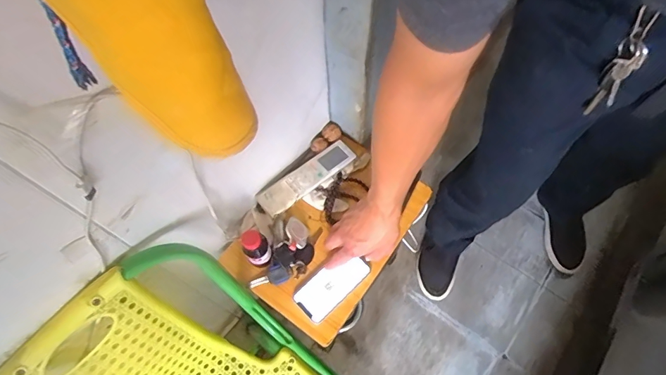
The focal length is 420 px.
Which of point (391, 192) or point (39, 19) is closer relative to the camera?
point (39, 19)

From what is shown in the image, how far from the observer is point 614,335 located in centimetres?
103.1

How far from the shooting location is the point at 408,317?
43.57 inches

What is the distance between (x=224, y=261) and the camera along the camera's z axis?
0.752 meters

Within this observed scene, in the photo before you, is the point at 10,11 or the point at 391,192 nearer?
the point at 10,11

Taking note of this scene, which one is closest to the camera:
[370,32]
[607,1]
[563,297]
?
[607,1]

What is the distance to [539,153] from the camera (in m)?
0.606

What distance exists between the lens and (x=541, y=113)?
55.9cm

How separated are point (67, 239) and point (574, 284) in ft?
3.808

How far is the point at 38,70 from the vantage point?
1.063 ft

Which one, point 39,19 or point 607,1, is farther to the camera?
point 607,1

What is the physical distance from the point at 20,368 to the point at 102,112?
321mm

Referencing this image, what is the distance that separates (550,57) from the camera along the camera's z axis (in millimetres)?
513

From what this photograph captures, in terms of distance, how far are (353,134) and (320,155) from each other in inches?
3.14

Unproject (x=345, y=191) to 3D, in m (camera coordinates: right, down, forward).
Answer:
(0.023, 0.008, 0.776)

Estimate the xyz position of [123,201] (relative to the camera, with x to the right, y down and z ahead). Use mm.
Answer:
(-241, 16, 484)

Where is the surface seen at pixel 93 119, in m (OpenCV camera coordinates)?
(-0.220, -0.062, 0.387)

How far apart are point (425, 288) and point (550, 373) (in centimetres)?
35.7

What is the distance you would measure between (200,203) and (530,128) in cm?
48.1

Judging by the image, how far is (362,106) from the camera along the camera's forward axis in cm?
71.9

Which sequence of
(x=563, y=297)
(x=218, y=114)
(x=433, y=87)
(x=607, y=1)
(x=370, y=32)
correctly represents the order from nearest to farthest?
(x=218, y=114) < (x=433, y=87) < (x=607, y=1) < (x=370, y=32) < (x=563, y=297)

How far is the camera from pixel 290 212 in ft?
2.445

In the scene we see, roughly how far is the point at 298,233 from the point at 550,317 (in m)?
0.765
